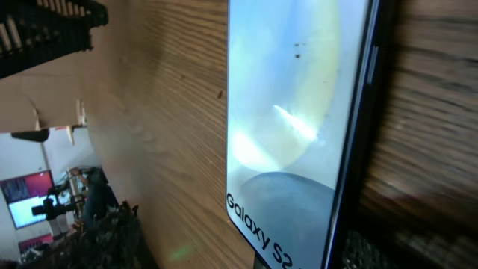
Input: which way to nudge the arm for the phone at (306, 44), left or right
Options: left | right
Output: right
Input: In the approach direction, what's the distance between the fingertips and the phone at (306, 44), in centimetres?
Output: 1.5 centimetres
